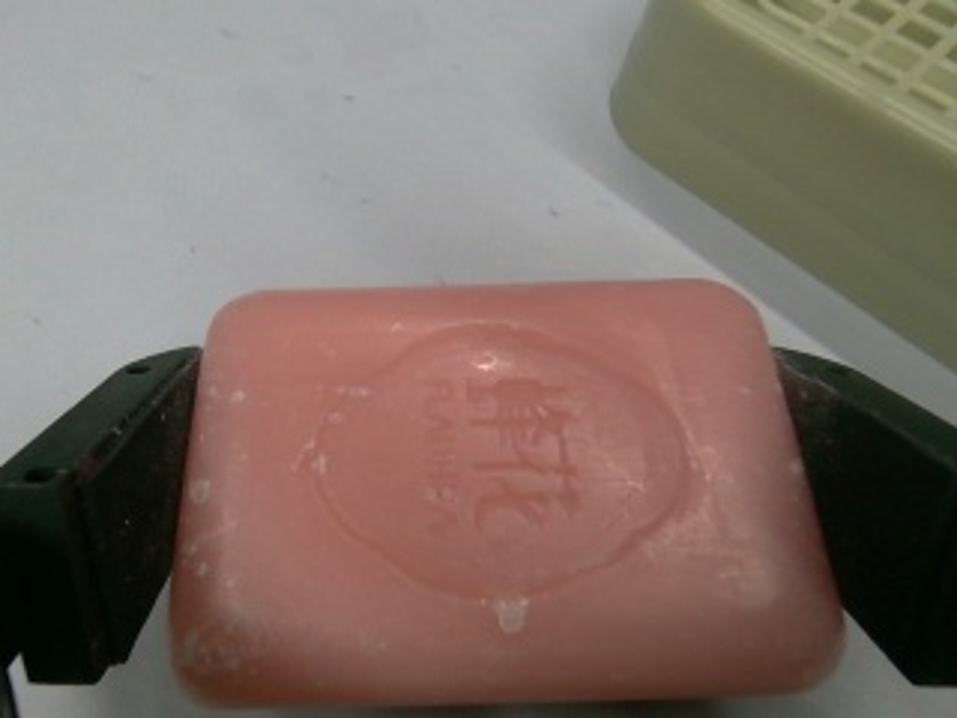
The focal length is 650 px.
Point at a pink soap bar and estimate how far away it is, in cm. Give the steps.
Pixel: (497, 522)
Edges: (183, 502), (805, 486)
Span in the image = sqrt((805 - 183)^2 + (502 - 486)^2) = 622 px
Physical span: about 7.0 cm
Depth = focal length * physical span / span in the image = 650 * 7.0 / 622 = 7.3 cm
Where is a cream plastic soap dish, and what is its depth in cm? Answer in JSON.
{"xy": [850, 118], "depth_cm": 9.9}
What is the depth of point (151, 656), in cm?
8.2
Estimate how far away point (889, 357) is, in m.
0.113
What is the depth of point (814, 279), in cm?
12.0
